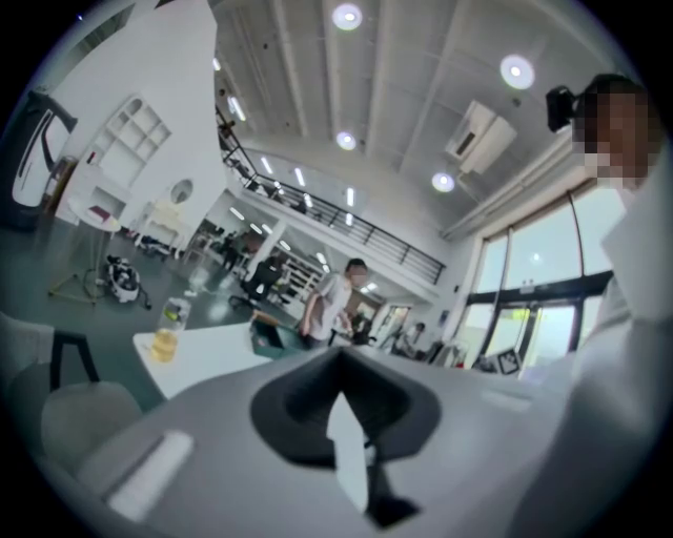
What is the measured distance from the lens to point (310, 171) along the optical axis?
6.442m

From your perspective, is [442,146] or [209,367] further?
[442,146]

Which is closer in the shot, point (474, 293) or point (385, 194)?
point (474, 293)

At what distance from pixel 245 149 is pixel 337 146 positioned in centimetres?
424.8

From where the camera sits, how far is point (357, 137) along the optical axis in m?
4.645

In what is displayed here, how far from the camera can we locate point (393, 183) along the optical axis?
4911 mm

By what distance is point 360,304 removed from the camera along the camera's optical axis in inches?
299.70

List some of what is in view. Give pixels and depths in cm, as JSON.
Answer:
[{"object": "box", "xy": [271, 334], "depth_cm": 78.8}]

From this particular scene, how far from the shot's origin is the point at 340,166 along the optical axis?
16.755 ft

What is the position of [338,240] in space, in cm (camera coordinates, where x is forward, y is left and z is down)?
(429.2, -2.5, -79.2)

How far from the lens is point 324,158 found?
17.051ft

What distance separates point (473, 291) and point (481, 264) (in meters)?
0.757

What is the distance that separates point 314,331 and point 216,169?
3795mm

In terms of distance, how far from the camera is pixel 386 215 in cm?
474.6

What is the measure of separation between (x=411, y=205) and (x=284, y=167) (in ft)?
20.766

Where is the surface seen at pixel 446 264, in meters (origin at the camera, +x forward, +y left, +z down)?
(4.344, -3.378, -0.144)

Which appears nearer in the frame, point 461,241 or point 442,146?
point 442,146

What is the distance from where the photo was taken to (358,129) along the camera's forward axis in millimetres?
4359
